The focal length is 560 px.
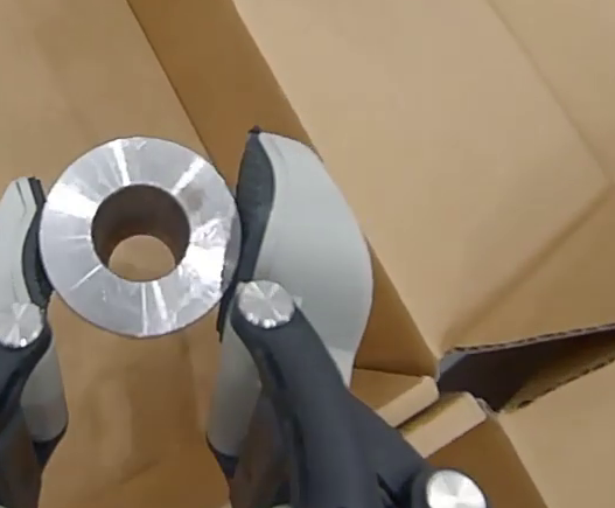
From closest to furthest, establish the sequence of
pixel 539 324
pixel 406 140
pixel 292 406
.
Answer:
pixel 292 406
pixel 539 324
pixel 406 140

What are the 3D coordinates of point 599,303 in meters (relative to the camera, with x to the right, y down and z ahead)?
(0.079, 0.013, 0.178)

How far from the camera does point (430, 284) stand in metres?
0.181

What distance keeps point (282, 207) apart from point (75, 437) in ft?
0.450

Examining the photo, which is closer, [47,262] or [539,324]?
[47,262]

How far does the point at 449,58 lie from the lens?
0.829ft

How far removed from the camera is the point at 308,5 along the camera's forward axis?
19.6 cm

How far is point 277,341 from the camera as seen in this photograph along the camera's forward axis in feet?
0.293

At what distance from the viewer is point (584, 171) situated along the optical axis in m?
0.311

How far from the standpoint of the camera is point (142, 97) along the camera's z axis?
0.728 feet

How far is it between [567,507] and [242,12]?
174 millimetres

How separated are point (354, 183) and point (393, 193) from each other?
0.052ft

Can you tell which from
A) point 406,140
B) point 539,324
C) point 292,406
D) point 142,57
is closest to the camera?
point 292,406

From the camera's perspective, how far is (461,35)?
0.274 metres

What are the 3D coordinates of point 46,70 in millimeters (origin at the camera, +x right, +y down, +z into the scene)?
(-108, -75, 208)

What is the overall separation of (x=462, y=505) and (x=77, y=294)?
6.8 centimetres

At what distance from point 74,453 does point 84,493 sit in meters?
0.014

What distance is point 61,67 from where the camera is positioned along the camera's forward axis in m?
0.211

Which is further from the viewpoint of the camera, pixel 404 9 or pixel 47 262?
pixel 404 9

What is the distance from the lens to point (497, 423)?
0.177 meters

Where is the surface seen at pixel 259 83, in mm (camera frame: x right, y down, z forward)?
(-16, -55, 181)

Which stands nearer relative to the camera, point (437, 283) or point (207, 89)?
point (437, 283)
